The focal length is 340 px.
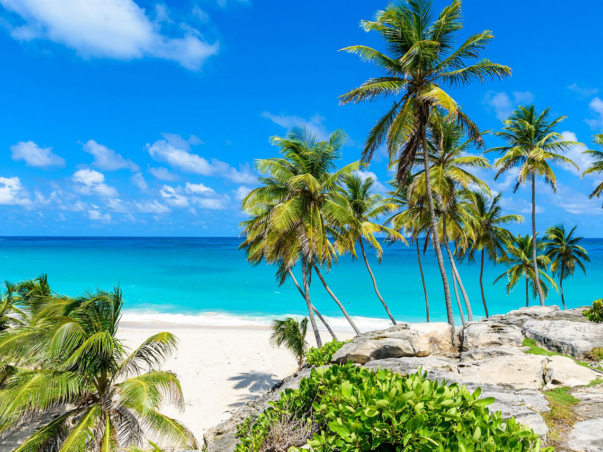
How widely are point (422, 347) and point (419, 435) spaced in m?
7.52

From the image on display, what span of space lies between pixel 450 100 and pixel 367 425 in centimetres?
1054

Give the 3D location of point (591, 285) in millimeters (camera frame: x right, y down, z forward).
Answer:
(41436, 8435, 48932)

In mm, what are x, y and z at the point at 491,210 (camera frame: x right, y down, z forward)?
(12948, -1031, 23339)

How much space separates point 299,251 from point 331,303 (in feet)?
78.6

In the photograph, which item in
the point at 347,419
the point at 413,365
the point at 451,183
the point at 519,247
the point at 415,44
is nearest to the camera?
the point at 347,419

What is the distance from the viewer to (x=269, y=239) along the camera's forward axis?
45.3 ft

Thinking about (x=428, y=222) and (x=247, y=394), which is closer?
(x=247, y=394)

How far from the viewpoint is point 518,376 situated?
21.8 ft

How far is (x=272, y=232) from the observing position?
1369 centimetres

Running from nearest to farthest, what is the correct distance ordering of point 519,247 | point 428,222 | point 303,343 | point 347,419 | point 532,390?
point 347,419 < point 532,390 < point 303,343 < point 428,222 < point 519,247

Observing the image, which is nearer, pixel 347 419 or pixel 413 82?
pixel 347 419

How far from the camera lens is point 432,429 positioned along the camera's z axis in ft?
9.13

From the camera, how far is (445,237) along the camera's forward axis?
60.2ft

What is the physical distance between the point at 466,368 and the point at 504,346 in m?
2.34

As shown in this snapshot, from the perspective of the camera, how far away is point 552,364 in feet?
22.5

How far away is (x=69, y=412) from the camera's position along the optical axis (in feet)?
24.3

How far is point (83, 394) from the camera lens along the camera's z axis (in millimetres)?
7652

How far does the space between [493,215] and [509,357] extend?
18653mm

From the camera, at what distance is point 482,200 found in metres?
23.2

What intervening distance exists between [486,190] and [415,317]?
17.9 m

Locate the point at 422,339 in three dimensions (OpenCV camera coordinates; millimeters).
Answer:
(3471, 3239, 9763)

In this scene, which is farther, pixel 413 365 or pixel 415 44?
pixel 415 44
